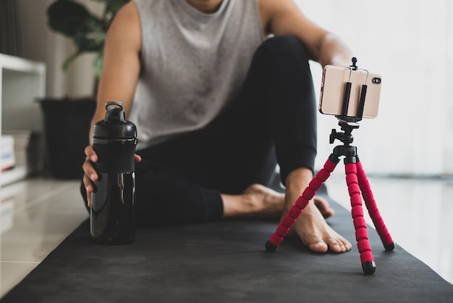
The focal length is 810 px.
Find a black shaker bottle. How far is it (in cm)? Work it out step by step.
Pixel: (113, 178)
Edge pixels: (112, 243), (115, 101)
Span in the image = sqrt((115 - 112)**2 + (243 - 101)**2) = 142 px
True span ~ 22.6 cm
Depth = focal length * true span / span in the image = 810 * 22.6 / 142 = 128.9 cm
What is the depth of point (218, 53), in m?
1.59
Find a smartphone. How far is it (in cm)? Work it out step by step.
Pixel: (339, 88)
Edge pixels: (320, 88), (380, 95)
Span in the image = sqrt((380 - 320)**2 + (95 - 88)**2) = 60 px
True span ~ 8.6 cm
Depth = focal length * true span / span in the image = 810 * 8.6 / 60 = 116.1 cm
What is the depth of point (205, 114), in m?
1.57
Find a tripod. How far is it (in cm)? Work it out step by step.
Pixel: (352, 187)
Edge pixels: (352, 58), (364, 271)
Span in the image = sqrt((364 - 352)**2 + (271 - 58)**2) = 213 px
True span ~ 31.5 cm
Depth = focal length * true span / span in the image = 810 * 31.5 / 213 = 119.8 cm
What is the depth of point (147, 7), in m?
1.56
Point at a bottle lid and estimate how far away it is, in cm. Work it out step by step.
Pixel: (114, 124)
Edge pixels: (95, 124), (134, 125)
Span in the image = sqrt((134 - 95)**2 + (125 - 124)**2) = 39 px
True span ~ 6.3 cm
Depth = focal length * true span / span in the image = 810 * 6.3 / 39 = 130.8 cm
